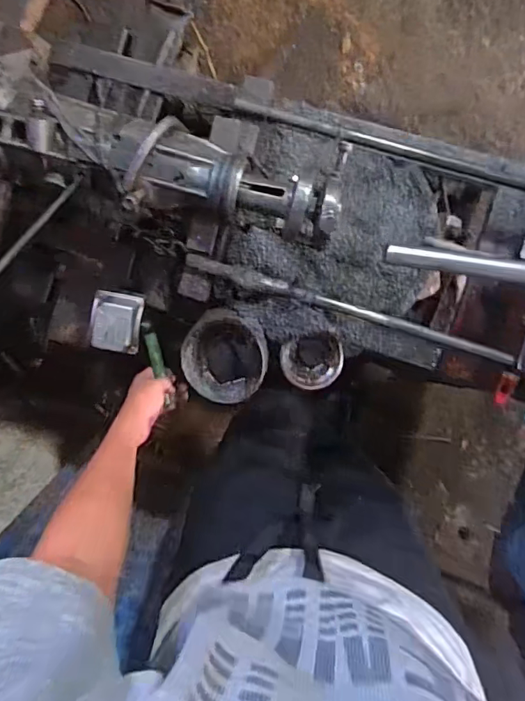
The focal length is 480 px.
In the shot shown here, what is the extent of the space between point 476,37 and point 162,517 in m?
1.421

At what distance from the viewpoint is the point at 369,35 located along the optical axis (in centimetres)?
112.1

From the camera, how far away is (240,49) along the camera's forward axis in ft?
3.710

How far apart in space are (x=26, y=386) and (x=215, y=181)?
112.4 cm

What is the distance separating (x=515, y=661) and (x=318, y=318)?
1.017 meters

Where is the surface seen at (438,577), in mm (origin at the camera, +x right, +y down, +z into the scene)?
(440, 543, 1421)

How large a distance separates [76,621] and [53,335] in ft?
2.925

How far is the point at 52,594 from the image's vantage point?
39.3cm

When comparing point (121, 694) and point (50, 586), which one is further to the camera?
point (50, 586)

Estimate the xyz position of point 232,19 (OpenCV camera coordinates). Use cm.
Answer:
(-8.2, -88.6, 110.6)

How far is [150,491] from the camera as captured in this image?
1226mm

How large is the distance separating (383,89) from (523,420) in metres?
0.934

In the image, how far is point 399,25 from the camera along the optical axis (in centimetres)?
111.2

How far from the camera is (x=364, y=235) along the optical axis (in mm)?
1047

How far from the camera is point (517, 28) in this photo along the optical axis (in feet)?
3.679

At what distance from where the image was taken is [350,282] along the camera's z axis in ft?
3.512

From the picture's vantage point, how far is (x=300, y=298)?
1.959 feet

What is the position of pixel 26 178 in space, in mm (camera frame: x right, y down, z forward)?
(-302, -224, 551)
